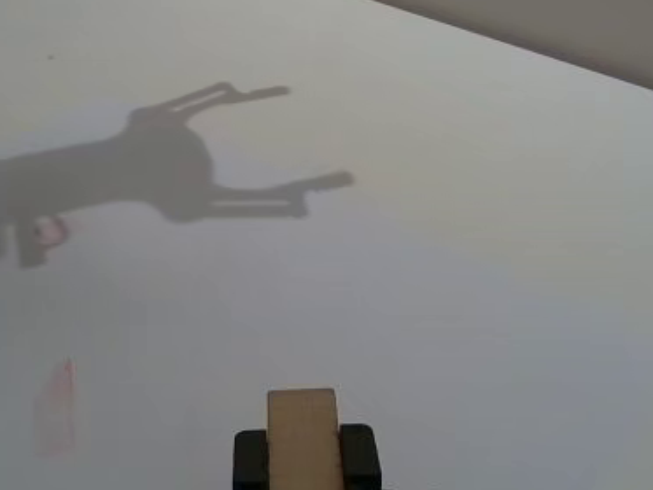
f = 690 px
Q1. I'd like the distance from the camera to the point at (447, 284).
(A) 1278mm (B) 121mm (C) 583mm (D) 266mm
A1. (D)

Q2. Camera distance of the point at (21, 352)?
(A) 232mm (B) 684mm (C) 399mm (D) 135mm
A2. (A)

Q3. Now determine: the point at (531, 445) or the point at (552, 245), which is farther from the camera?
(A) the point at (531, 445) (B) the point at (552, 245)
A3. (B)

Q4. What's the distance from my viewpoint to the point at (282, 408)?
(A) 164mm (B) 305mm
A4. (A)

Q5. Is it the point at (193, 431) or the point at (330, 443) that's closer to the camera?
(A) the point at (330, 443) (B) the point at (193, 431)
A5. (A)

